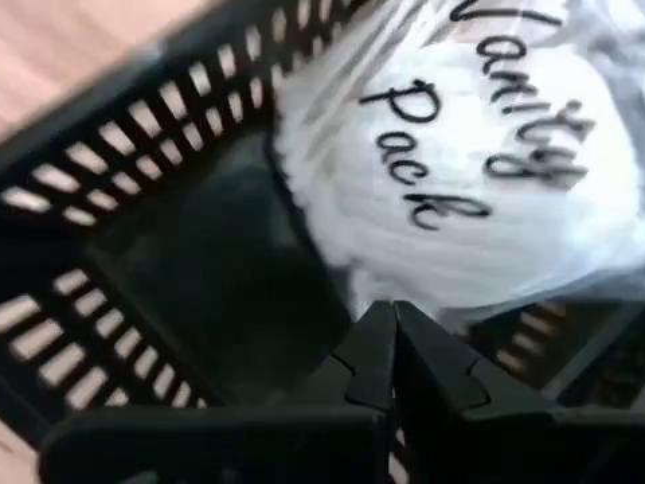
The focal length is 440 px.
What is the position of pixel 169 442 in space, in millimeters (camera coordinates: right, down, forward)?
(-12, 17, 36)

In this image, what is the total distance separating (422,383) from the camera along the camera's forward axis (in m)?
0.074

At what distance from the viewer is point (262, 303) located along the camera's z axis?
142 millimetres

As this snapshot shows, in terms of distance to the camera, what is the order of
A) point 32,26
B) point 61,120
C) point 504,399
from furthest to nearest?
point 32,26 → point 61,120 → point 504,399

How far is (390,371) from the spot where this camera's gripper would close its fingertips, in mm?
39

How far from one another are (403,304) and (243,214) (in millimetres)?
61

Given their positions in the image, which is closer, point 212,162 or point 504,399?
point 504,399

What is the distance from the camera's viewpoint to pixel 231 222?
13.8cm

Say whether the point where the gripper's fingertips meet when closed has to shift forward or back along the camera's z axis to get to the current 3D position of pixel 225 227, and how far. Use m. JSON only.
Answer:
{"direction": "forward", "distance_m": 0.030}

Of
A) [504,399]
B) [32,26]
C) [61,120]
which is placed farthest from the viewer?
[32,26]

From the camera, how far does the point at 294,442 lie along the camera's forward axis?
1.41 inches

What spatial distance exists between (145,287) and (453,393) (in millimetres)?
102

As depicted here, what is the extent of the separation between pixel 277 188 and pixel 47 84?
0.069 m

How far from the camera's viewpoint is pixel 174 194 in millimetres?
134

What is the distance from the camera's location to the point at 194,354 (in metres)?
0.138

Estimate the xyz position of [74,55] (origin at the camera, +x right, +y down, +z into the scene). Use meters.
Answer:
(-0.069, -0.052, 0.127)

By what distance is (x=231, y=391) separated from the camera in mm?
141

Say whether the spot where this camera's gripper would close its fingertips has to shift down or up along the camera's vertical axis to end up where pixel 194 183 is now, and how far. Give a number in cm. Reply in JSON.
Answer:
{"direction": "up", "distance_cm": 3.7}

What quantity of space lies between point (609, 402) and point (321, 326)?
10.7cm

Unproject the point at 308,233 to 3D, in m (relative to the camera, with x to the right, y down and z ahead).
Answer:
(-0.004, -0.003, 0.142)

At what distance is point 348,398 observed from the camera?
60 mm

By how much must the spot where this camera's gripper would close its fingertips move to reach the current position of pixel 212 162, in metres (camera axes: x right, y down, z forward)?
(-0.051, -0.044, 0.028)

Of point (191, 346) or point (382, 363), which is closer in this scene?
point (382, 363)

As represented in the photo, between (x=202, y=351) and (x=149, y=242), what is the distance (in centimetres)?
3.7

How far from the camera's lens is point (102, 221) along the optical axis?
0.127 meters

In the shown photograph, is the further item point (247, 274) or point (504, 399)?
point (247, 274)
